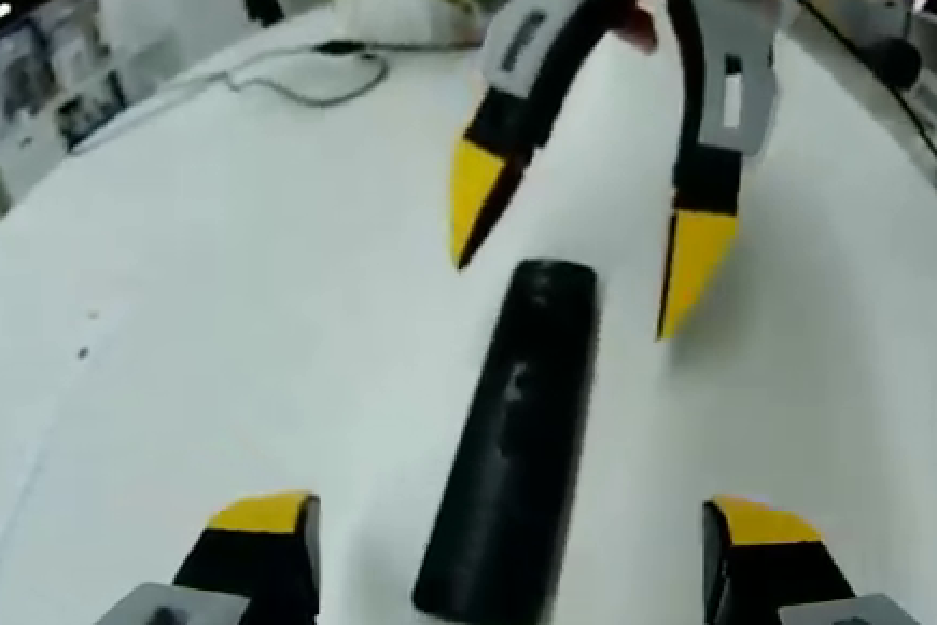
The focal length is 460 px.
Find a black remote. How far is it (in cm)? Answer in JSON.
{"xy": [490, 559], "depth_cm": 11.8}
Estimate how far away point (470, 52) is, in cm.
50.1
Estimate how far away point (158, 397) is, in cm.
16.8
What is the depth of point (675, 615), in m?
0.108
